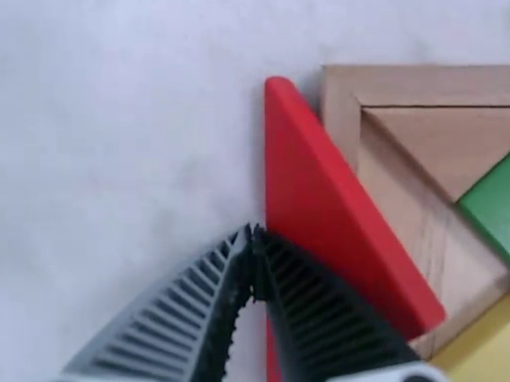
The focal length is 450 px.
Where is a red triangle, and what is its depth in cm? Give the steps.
Position in the image: (320, 208)
Opposite edges: (264, 131), (398, 331)
Apparent size = √((398 - 264)² + (331 - 131)²) = 241 px
Real size ≈ 4.9 cm
Depth = focal length × real size / apparent size = 450 × 4.9 / 241 = 9.1 cm
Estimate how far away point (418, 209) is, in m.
0.11
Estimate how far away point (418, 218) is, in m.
0.11
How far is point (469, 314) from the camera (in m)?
0.12
